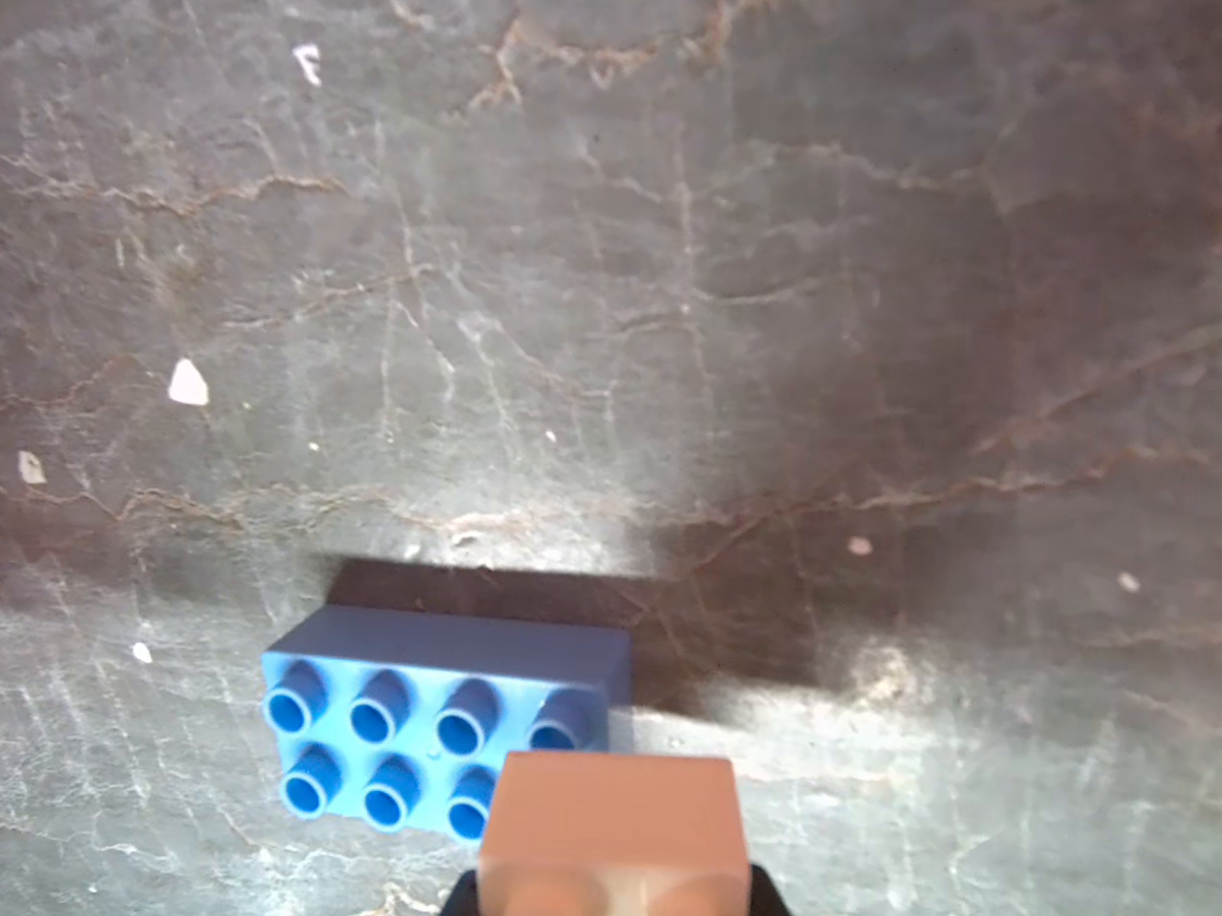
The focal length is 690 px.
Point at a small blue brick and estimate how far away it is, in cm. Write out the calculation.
Location: (401, 700)
Opposite edges: (265, 711), (611, 741)
Apparent size = sqrt((611 - 265)^2 + (741 - 711)^2) = 347 px
Real size: about 6.1 cm
Depth = focal length * real size / apparent size = 690 * 6.1 / 347 = 12.1 cm
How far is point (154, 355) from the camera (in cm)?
13.2
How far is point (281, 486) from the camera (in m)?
0.134
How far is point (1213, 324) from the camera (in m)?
0.091
